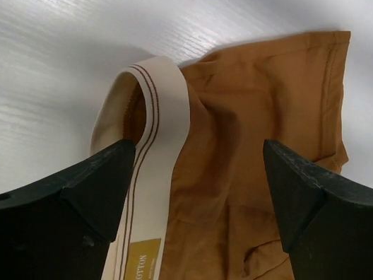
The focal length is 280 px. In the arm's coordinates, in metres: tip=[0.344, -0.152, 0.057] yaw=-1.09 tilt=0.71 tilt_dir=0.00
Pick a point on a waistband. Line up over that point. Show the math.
Waistband: pixel (161, 111)
Spot straight below the gripper: (176, 121)
Error right in the picture ≈ -0.017 m
Error up in the picture ≈ 0.017 m
Picture right, in the arm's axes = (cos(yaw), sin(yaw)) = (cos(-1.09), sin(-1.09)) = (0.462, -0.887)
Picture up, in the arm's axes = (-sin(yaw), cos(yaw)) = (0.887, 0.462)
Move = error right × picture right + error up × picture up = -0.017 × (0.462, -0.887) + 0.017 × (0.887, 0.462) = (0.007, 0.023) m
New position = tip + move = (0.344, -0.152) + (0.007, 0.023) = (0.351, -0.129) m
Distance to move = √(0.007² + 0.023²) = 0.024 m
Lined up already (within 0.02 m)? 0.024 ≥ 0.02, so no
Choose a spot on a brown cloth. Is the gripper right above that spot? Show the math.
Brown cloth: pixel (264, 124)
Spot straight below the gripper: (176, 121)
Error right in the picture ≈ 0.068 m
Error up in the picture ≈ -0.011 m
Picture right, in the arm's axes = (cos(yaw), sin(yaw)) = (cos(-1.09), sin(-1.09)) = (0.462, -0.887)
Picture up, in the arm's axes = (-sin(yaw), cos(yaw)) = (0.887, 0.462)
Move = error right × picture right + error up × picture up = 0.068 × (0.462, -0.887) + (-0.011) × (0.887, 0.462) = (0.022, -0.065) m
New position = tip + move = (0.344, -0.152) + (0.022, -0.065) = (0.366, -0.217) m
Distance to move = √(0.022² + (-0.065)²) = 0.069 m
Lined up (within 0.02 m)? 0.069 ≥ 0.02, so no
